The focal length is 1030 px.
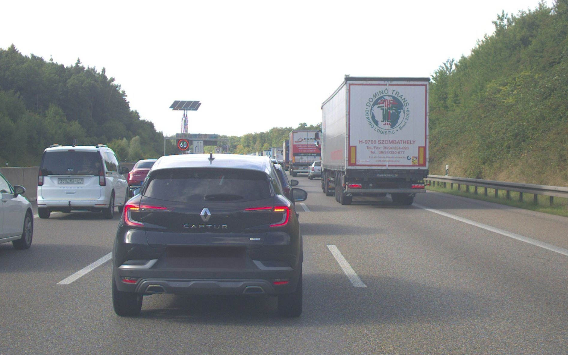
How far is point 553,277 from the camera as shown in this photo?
13255mm

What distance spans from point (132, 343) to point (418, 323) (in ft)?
8.99

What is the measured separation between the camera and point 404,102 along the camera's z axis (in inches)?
1226

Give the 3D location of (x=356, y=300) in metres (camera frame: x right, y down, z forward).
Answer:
(0.78, 1.33, 11.20)

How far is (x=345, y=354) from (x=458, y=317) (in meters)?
2.27

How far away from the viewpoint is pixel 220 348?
27.4 ft

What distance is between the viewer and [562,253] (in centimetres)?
1705

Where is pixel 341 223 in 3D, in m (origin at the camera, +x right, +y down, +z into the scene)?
(1.36, 1.08, 24.35)

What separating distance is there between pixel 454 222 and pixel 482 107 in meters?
56.3

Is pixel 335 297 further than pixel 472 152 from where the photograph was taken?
No

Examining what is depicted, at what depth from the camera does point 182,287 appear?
29.3ft

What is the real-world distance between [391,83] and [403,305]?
20.7m

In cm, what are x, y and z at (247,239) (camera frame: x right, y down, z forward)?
(-32, 54, 908)

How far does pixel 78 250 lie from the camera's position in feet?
54.8

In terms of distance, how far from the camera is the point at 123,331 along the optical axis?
29.6 feet

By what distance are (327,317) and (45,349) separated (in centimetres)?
283

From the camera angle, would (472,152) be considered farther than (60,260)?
Yes

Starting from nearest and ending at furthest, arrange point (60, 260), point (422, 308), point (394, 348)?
point (394, 348) < point (422, 308) < point (60, 260)

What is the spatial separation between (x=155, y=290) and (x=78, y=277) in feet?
13.9

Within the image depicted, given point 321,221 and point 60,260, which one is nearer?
point 60,260

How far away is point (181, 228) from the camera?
9.06 metres

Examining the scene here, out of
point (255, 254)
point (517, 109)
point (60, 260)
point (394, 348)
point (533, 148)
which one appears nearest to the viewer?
point (394, 348)

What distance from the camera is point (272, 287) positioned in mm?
9081
